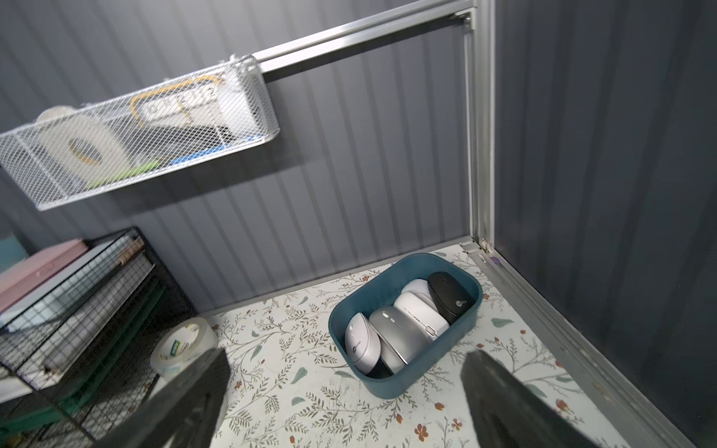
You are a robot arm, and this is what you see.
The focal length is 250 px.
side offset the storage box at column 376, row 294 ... 5.2 cm right
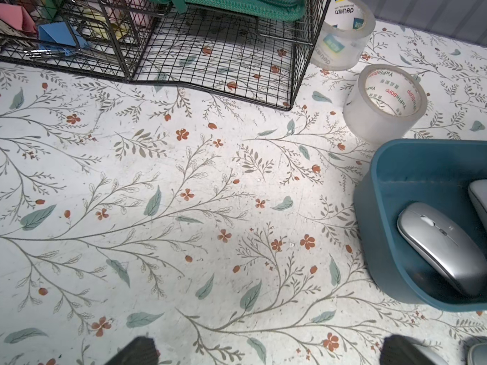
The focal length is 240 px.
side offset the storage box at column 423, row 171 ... 20.0 cm right
